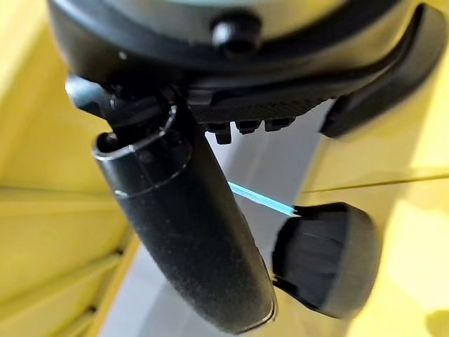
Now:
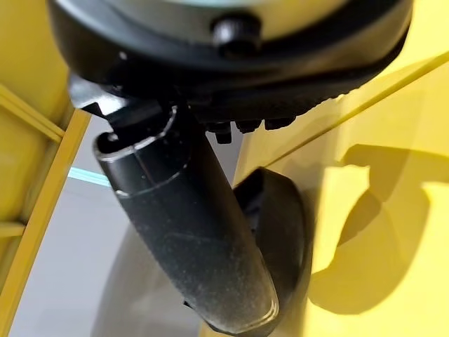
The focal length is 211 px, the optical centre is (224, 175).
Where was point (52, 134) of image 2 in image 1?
hidden
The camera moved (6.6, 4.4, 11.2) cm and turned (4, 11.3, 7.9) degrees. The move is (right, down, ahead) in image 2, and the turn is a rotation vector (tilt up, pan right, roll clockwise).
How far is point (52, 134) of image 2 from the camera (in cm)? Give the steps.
Match in image 1: hidden, so can't triangulate
Depth by eye ≈ 39.0 cm
